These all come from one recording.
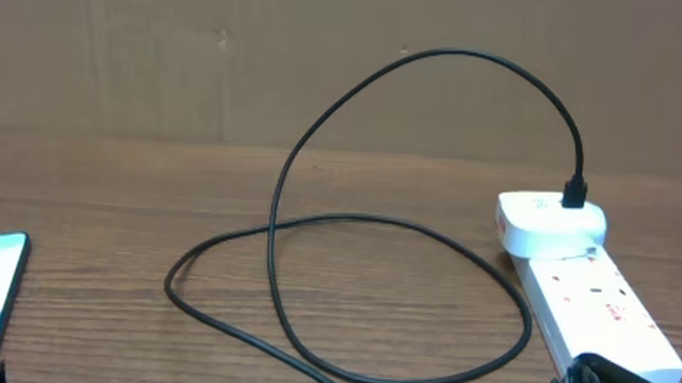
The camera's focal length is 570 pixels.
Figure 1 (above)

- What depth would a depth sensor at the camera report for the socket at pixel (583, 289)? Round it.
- 0.39 m.
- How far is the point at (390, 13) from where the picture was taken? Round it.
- 0.57 m.
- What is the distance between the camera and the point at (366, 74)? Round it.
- 0.60 m.
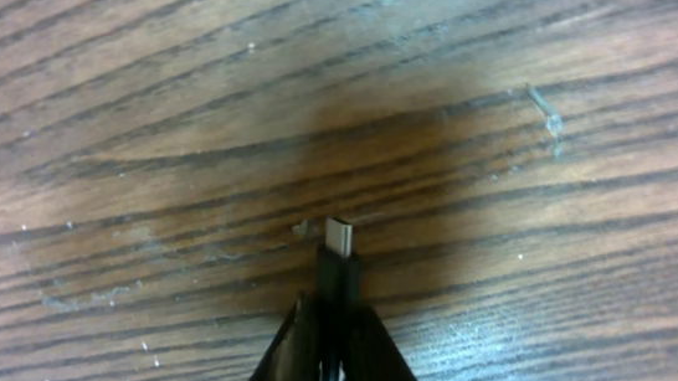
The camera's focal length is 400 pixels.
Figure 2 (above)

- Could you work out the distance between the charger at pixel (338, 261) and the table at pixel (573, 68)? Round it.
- 0.07 m.
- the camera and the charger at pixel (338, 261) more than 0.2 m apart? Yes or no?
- No.
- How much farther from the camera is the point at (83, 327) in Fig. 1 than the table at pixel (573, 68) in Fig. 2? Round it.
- 0.27 m.
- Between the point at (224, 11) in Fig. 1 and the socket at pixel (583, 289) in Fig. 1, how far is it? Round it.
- 0.42 m.
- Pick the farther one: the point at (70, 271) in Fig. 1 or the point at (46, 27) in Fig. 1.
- The point at (46, 27) in Fig. 1.
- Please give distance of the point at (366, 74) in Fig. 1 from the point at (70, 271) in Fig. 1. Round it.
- 0.35 m.
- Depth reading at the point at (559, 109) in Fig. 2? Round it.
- 0.09 m.
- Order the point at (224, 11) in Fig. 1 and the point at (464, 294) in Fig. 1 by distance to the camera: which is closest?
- The point at (464, 294) in Fig. 1.
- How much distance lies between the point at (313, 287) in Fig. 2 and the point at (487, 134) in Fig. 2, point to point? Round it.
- 0.05 m.
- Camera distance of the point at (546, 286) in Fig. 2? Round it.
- 0.09 m.
